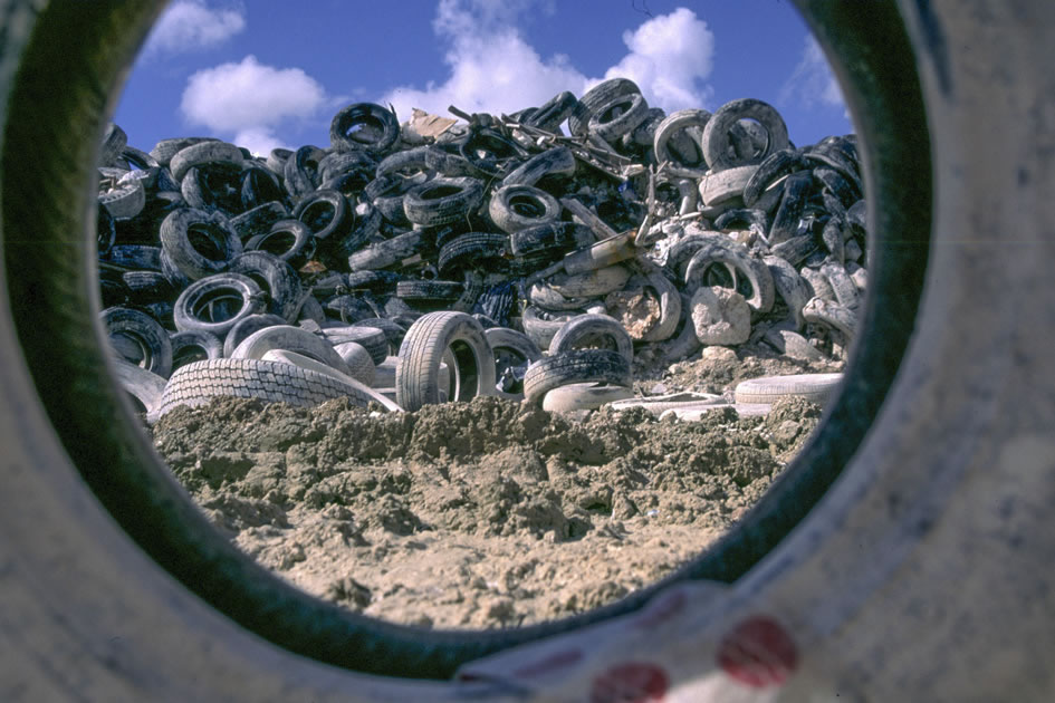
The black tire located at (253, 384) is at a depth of 3.8 m.
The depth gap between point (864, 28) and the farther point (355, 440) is 1.6 m.
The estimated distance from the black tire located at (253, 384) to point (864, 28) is 3.0 m.
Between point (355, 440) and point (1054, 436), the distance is 2.2 m.
